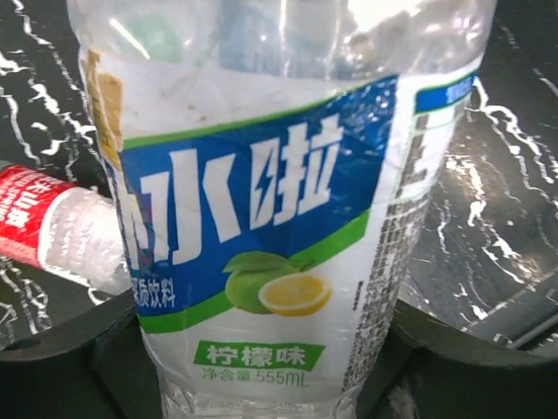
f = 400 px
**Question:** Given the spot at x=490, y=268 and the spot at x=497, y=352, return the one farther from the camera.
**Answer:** The spot at x=490, y=268, by depth.

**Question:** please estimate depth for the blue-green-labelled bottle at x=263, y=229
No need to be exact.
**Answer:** 7 cm.

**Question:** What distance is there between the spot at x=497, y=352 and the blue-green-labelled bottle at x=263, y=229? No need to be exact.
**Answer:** ~5 cm

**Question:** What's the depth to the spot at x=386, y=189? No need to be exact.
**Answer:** 6 cm.

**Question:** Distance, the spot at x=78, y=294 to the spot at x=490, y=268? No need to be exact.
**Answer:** Straight line: 34 cm.

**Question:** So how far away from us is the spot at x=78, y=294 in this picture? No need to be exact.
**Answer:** Approximately 31 cm.

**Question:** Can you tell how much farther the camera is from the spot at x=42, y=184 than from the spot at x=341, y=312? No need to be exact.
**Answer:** About 19 cm further away.

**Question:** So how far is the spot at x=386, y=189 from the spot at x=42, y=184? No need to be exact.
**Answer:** My estimate is 27 cm.

